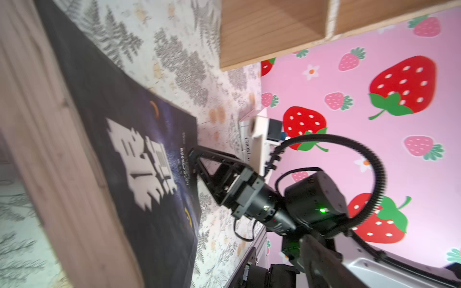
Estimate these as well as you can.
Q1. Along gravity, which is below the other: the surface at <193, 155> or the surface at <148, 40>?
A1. the surface at <148, 40>

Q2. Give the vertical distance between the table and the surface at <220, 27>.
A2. 0.0 in

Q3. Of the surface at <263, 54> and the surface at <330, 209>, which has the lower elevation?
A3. the surface at <263, 54>

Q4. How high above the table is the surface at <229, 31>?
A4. 0.9 in

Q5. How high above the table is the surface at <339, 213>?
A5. 8.1 in

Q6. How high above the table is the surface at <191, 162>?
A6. 0.8 in

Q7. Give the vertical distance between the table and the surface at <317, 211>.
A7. 7.2 in

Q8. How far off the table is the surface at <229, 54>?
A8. 1.0 in

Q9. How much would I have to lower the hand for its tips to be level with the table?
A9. 5.0 in

